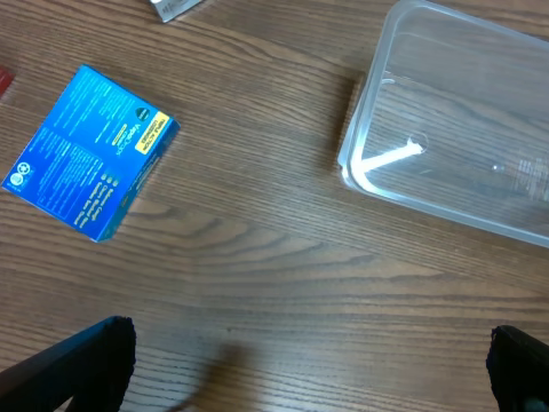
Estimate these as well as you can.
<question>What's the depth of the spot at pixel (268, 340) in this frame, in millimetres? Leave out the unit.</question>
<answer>326</answer>
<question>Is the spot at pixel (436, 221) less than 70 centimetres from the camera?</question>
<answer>Yep</answer>
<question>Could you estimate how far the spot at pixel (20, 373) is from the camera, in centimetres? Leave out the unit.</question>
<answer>6.8</answer>
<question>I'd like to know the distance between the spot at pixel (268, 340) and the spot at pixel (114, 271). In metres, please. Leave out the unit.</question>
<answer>0.142</answer>
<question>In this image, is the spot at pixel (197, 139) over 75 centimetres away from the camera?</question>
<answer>Nope</answer>
